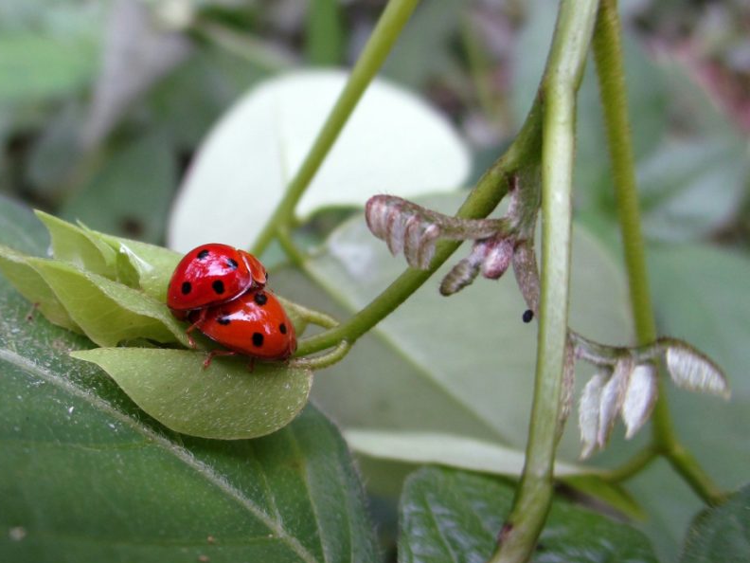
[request] what is the distance from camera to the pale green leaf at (288, 136) minus the distance to the ladybug at (249, 327)
I need it in centimetres. Answer in a sentence.
[reply] Along the optical axis, the pale green leaf at (288, 136) is offset behind the ladybug at (249, 327) by 5 cm.
[request] What depth would a depth sensor at the camera report for point (244, 555), in centimetres? Tell me briefly.
[reply] The camera sees point (244, 555) at a depth of 6 cm.
[request] What's the range from the camera to the green stem at (443, 248), in centimetres? Answer in a sentence.
[reply] The range from the camera to the green stem at (443, 248) is 6 cm.
[request] Depth check: which is nearer the camera, point (219, 45) or point (551, 314)? Answer in a sentence.
[reply] In the comparison between point (219, 45) and point (551, 314), the closer to the camera is point (551, 314).
[request] Looking at this photo, what's the depth of the mating ladybug pair, in centimetres? Answer in a sentence.
[reply] The distance between the lens and the mating ladybug pair is 7 cm.
[request] Between the pale green leaf at (288, 136) and the mating ladybug pair at (230, 302), what's the distance, in centimetres? Answer in a sentence.
[reply] The distance of the pale green leaf at (288, 136) from the mating ladybug pair at (230, 302) is about 5 cm.
[request] camera to point (703, 376) distance pls
I need it in centimetres. Answer in a sentence.
[reply] The estimated depth of point (703, 376) from the camera is 6 cm.
[request] How much distance lies between the ladybug at (249, 327) and point (703, 376), point to point, in centimetres? Answer in a sentence.
[reply] The direct distance between the ladybug at (249, 327) and point (703, 376) works out to 3 cm.
